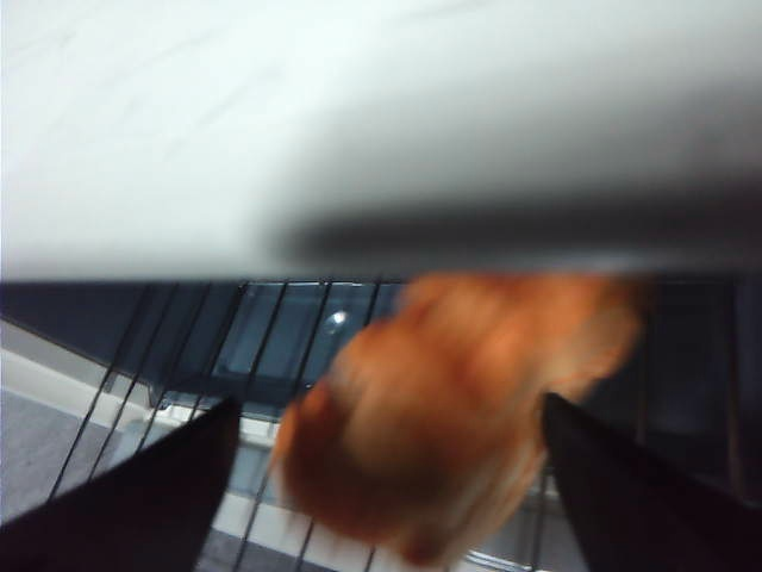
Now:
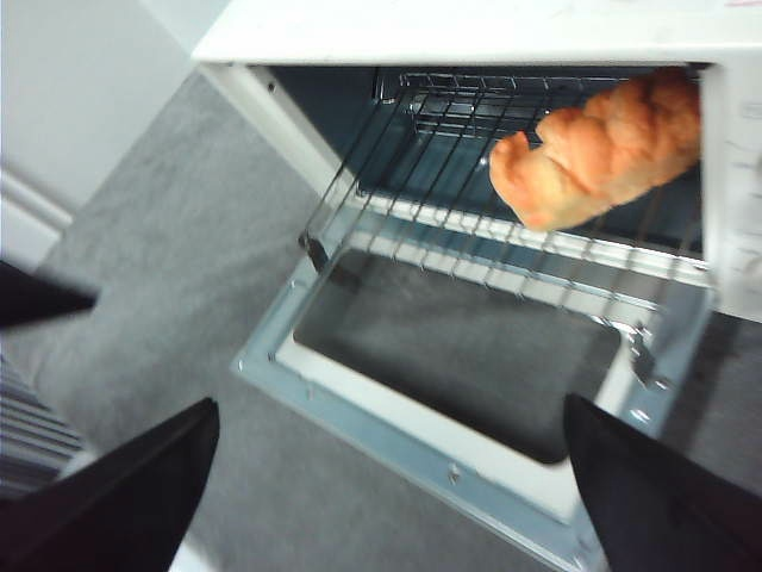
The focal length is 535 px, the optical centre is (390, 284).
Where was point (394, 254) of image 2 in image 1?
hidden
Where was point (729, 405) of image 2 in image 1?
out of view
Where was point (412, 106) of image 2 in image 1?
hidden
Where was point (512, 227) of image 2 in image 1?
hidden
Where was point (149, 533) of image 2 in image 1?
on the gripper
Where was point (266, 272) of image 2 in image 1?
hidden
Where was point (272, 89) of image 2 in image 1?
out of view
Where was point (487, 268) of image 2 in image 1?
hidden
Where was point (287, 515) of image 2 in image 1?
out of view
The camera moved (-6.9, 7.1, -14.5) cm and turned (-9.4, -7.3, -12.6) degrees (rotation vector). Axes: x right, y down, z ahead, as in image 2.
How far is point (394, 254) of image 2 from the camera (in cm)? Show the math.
Match in image 1: hidden, so can't triangulate
Estimated depth ≈ 43.1 cm
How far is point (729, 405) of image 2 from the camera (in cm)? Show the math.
Match in image 1: out of view, so can't triangulate
Estimated depth ≈ 29.2 cm
